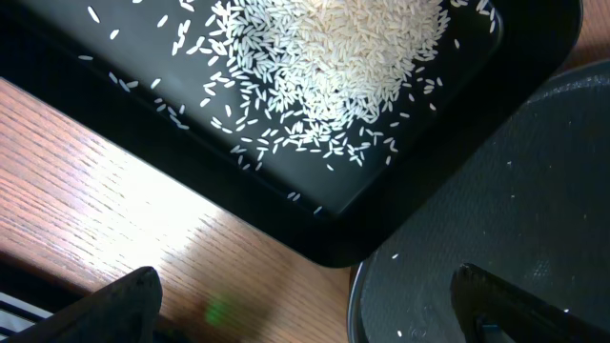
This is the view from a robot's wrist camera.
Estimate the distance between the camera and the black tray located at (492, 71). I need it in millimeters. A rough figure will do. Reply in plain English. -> The estimated depth of the black tray located at (492, 71) from the camera is 186 millimeters.
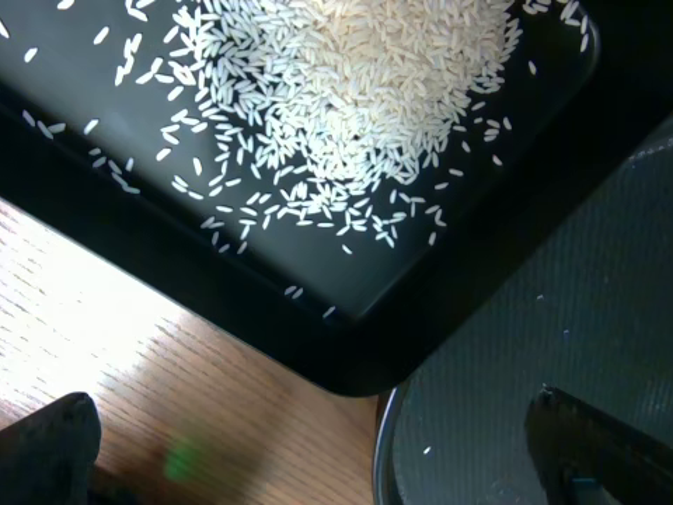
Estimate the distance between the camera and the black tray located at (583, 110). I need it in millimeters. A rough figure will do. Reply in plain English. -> The estimated depth of the black tray located at (583, 110) from the camera is 186 millimeters.
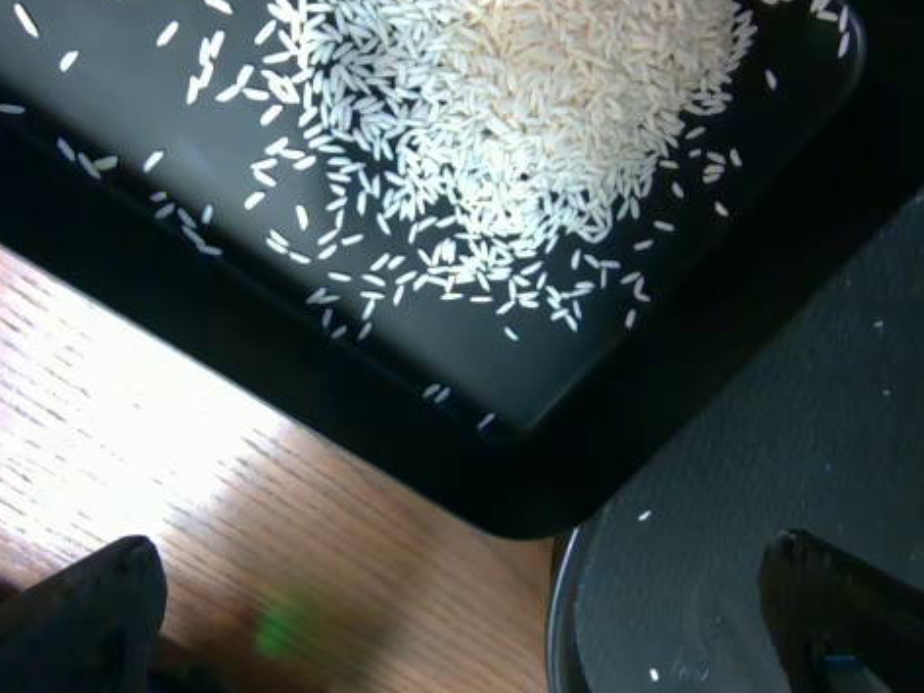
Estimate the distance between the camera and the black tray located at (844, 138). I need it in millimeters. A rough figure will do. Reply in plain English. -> The estimated depth of the black tray located at (844, 138) from the camera is 186 millimeters.
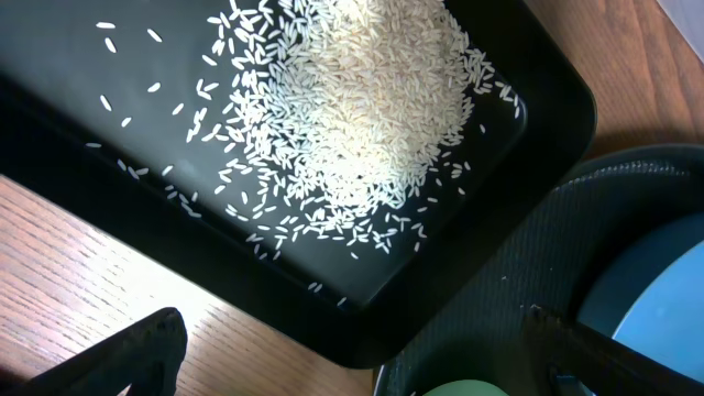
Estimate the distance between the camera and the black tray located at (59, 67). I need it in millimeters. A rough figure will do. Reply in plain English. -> The estimated depth of the black tray located at (59, 67) from the camera is 157 millimeters.
